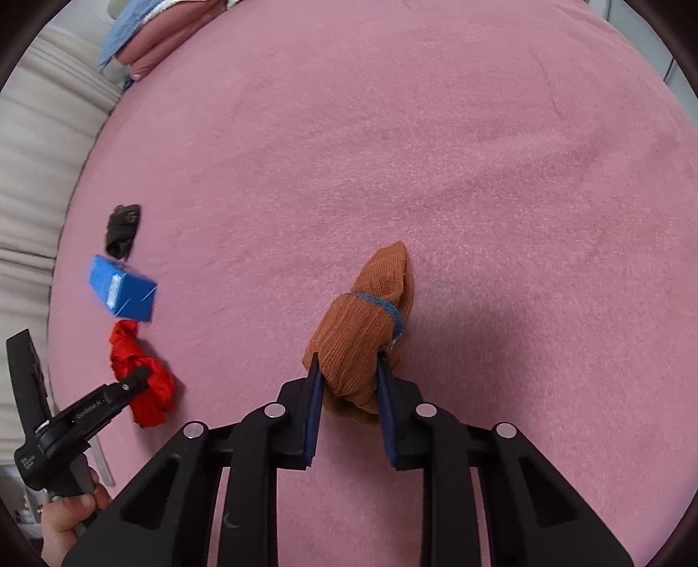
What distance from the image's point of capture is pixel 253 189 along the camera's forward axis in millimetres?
209

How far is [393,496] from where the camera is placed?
0.445ft

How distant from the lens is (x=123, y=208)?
264mm

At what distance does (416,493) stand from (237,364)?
0.158 meters

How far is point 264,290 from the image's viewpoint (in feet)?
0.620

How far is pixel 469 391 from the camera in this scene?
133mm

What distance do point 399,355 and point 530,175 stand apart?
0.478 feet

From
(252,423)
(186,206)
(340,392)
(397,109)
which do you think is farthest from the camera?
(186,206)

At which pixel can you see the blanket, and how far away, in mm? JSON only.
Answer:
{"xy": [480, 175], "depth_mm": 146}

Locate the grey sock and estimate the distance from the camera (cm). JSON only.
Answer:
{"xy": [123, 229], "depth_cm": 26.5}

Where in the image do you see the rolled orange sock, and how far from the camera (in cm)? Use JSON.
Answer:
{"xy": [362, 332], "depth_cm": 12.2}

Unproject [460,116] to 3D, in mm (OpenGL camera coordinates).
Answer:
(84, 131, -155)

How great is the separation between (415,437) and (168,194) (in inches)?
13.96

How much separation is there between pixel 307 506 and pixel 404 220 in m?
0.214

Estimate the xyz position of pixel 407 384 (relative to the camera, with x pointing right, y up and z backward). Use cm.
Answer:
(2.3, -3.5, -9.6)

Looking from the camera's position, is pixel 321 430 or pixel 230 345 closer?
pixel 321 430

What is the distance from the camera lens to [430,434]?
6.7cm

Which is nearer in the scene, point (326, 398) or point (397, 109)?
point (326, 398)

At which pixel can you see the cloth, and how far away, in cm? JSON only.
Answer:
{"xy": [159, 387], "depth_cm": 18.7}

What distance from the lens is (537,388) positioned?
0.118 m

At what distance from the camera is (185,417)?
0.662ft

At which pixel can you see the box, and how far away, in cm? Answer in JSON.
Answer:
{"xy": [124, 292], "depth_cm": 20.3}
